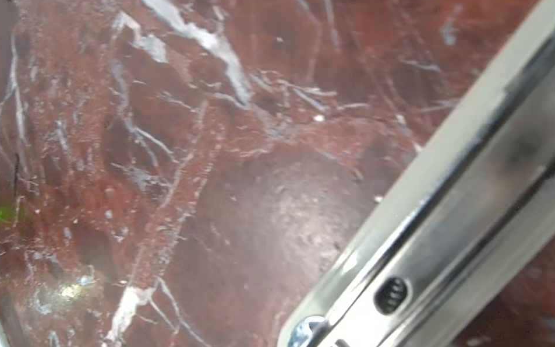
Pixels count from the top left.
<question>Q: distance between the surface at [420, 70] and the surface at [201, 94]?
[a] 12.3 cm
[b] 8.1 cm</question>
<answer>b</answer>
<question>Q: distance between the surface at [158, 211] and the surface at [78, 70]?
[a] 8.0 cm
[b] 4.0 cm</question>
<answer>a</answer>
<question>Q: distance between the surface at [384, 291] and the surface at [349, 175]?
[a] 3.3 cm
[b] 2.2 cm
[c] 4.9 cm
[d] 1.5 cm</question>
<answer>a</answer>
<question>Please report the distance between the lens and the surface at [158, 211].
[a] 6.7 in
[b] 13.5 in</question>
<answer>a</answer>
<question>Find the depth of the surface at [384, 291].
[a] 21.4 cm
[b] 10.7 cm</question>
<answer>b</answer>
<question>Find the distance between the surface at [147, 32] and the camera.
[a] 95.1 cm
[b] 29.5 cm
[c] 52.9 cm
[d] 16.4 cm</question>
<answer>d</answer>
